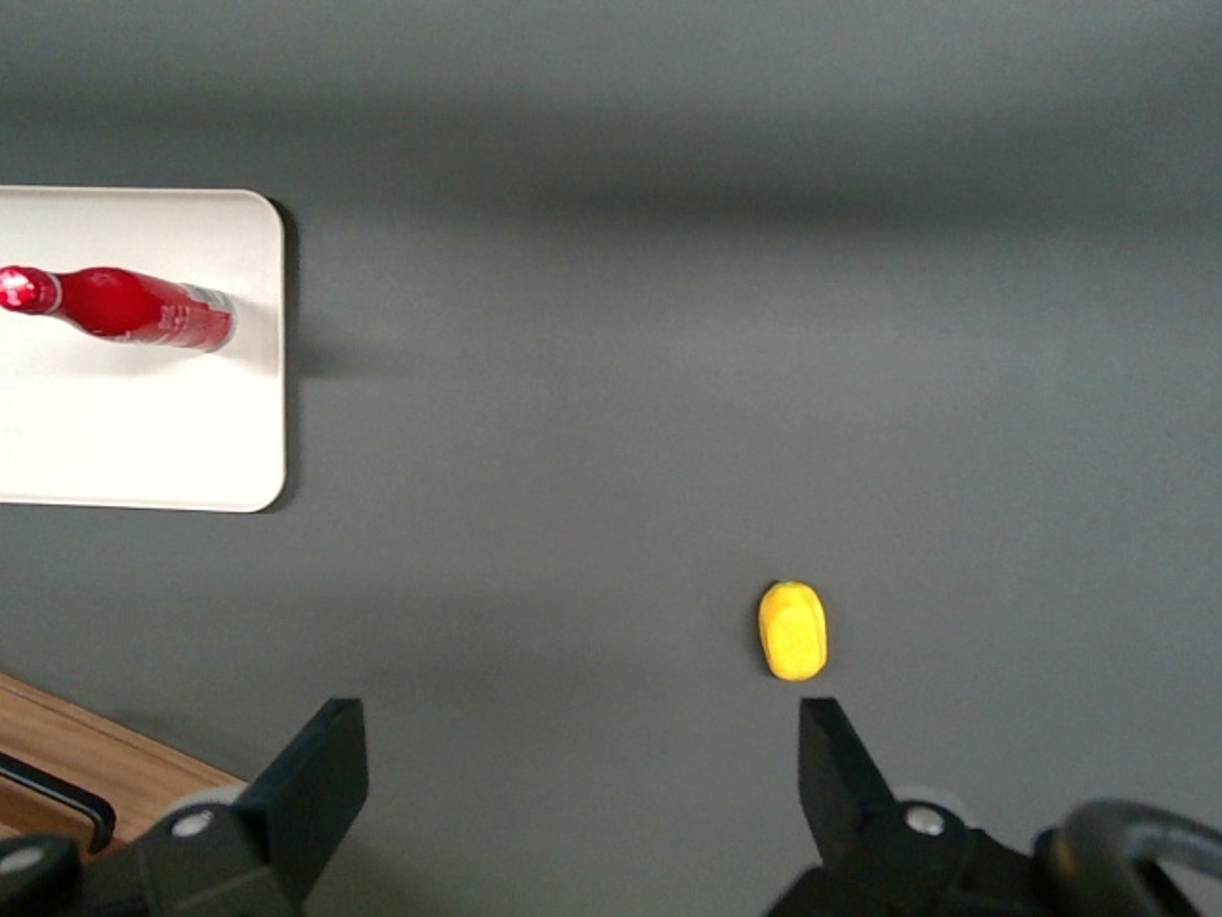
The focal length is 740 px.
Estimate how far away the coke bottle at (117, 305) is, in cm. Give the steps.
Physical size: about 4.7 cm
Edge pixels: (112, 341), (122, 271)
Apparent size = sqrt((122 - 112)^2 + (341 - 271)^2) = 71 px
Depth = focal length * physical size / apparent size = 740 * 4.7 / 71 = 49.0 cm
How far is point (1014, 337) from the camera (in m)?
0.586
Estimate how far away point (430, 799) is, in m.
0.637
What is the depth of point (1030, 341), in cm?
58.5
